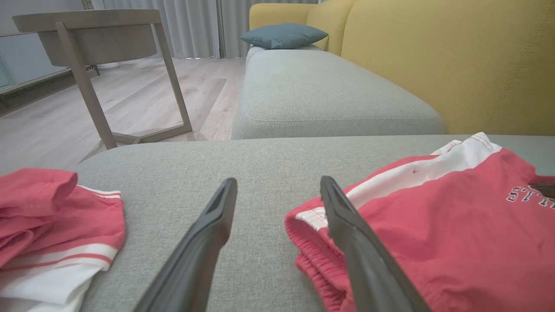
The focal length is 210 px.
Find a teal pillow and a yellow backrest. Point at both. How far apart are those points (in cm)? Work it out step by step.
Teal pillow: pixel (288, 35), depth ≈ 142.3 cm
Yellow backrest: pixel (465, 51), depth ≈ 52.1 cm
Difference in the image plane ≈ 72.0 cm
Depth difference = 142.3 − 52.1 = 90.2 cm
Total distance = √(difference in the image plane² + depth difference²) = √(72.0² + 90.2²) = 115.4 cm
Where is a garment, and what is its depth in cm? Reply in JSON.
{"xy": [455, 212], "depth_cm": 16.5}
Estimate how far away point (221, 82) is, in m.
2.082
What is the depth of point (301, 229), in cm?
14.7
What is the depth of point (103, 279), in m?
0.152
